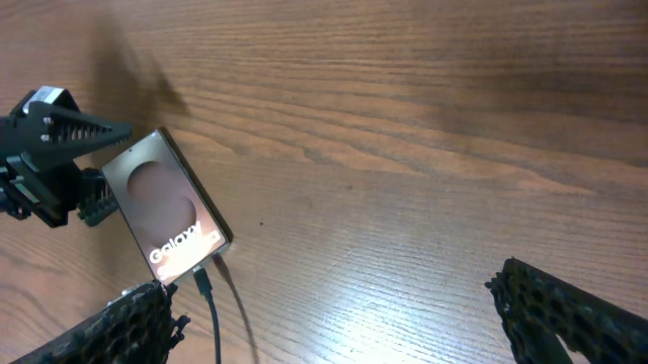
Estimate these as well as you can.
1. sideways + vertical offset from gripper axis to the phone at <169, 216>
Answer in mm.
Shift 160 millimetres left and 105 millimetres down.
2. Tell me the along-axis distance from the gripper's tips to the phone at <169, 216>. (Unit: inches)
It's 8.7 inches.
